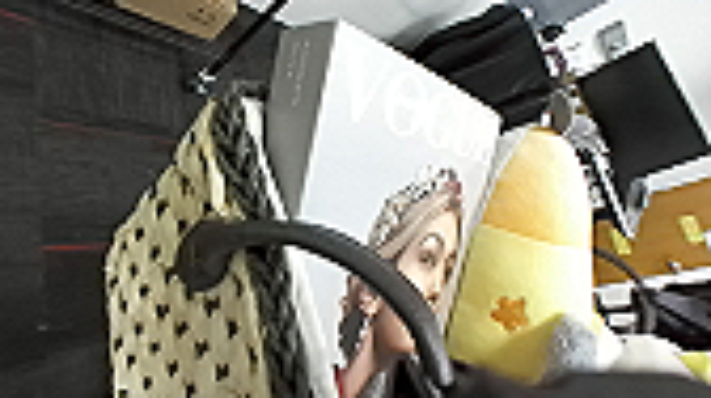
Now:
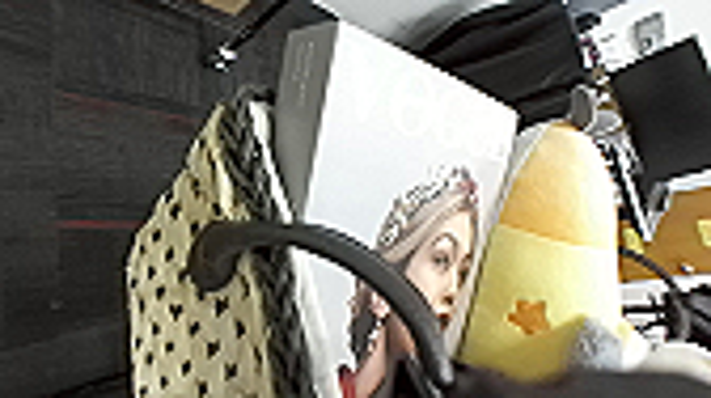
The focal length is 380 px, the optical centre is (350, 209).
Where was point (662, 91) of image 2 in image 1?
[628, 93]
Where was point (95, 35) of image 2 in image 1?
[77, 65]
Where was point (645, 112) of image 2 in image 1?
[614, 114]
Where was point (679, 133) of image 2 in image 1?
[647, 132]
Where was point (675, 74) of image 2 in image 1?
[638, 76]
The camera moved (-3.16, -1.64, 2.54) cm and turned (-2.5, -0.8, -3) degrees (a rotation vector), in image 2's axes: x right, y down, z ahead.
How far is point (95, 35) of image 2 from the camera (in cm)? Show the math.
Match in image 1: (77, 65)
Lens distortion: small
Corrected for the turn = (77, 65) rotated by (2.5, 0.8, 3) degrees = (88, 33)
Shift in x = 88 - 95 = -7 px, too small to triangulate
Depth ≈ 79.0 cm
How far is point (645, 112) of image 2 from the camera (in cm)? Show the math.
Match in image 1: (614, 114)
Lens distortion: small
Corrected for the turn = (614, 114) rotated by (2.5, 0.8, 3) degrees = (630, 110)
Shift in x = 630 - 645 = -15 px
Pixels from centre = 630 - 350 = 280 px
Depth = (focal length · move right - pixels from centre · move ahead) / shift = (380 · (-3.16) - 280 · 2.54) / (-15) = (-1200.8 - 711.2) / (-15) = -1912 / (-15) = 127.5 cm
